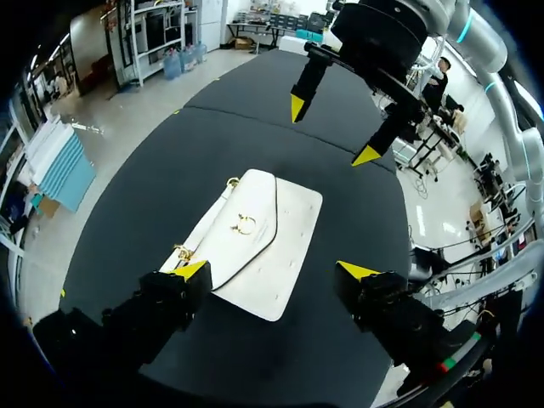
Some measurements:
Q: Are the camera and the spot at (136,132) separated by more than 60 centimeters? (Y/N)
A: Y
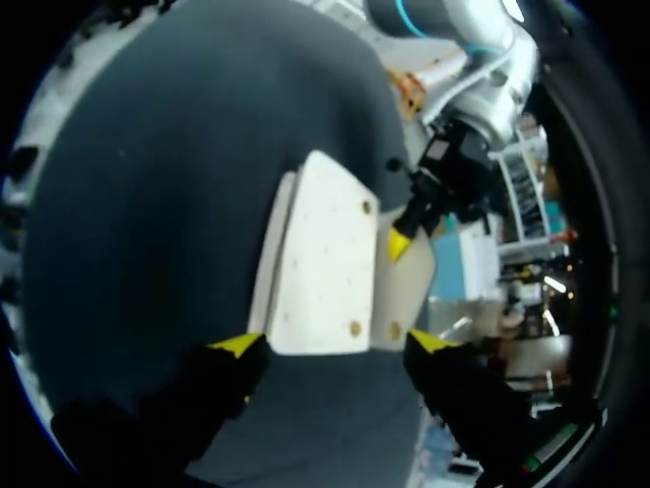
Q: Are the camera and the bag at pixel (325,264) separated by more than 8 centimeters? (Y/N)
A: Y
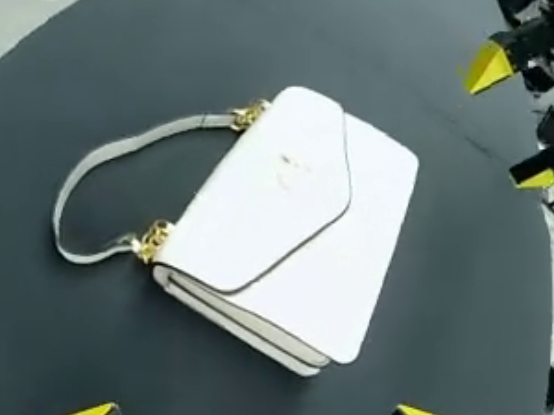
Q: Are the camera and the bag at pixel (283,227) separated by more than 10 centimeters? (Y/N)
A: Y
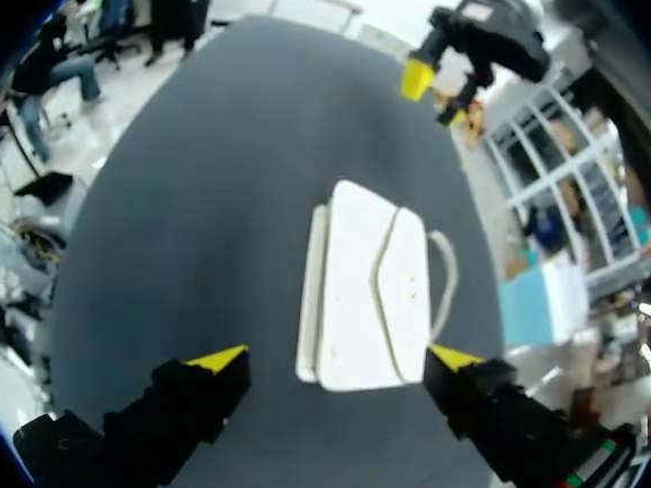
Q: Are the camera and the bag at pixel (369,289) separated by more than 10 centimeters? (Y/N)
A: Y
